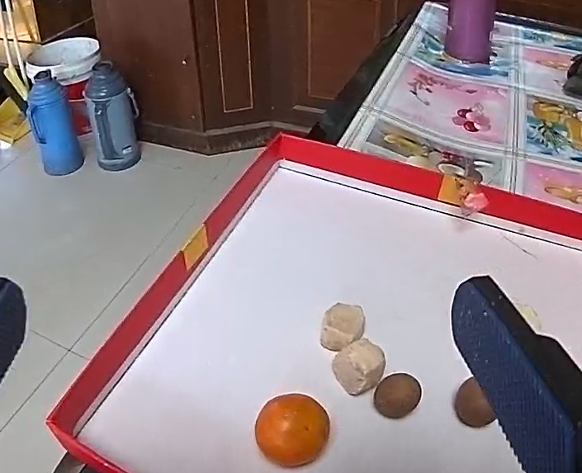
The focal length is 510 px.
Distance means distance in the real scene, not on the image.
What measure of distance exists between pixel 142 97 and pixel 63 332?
90.5 cm

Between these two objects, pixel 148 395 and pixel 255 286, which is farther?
pixel 255 286

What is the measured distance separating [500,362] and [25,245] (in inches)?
59.93

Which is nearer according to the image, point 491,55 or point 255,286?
point 255,286

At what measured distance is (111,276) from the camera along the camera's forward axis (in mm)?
1304

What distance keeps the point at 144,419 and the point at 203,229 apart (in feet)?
0.378

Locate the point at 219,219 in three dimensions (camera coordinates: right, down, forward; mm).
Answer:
(-44, -10, 308)

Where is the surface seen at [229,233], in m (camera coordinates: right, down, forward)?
(-0.039, -0.002, 0.327)

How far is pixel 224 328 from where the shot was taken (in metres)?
0.274

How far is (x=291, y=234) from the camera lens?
1.087ft

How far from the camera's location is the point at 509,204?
0.336 m

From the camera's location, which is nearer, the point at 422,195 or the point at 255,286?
the point at 255,286

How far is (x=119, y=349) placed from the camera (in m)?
0.240

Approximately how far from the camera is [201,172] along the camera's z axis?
166.0 centimetres

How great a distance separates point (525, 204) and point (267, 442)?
0.239m

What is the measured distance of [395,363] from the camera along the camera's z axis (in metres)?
0.262

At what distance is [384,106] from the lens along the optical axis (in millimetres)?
471

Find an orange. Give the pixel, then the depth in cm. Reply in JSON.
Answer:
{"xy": [292, 430], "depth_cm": 20.5}

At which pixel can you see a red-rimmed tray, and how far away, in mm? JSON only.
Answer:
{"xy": [416, 172], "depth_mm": 349}
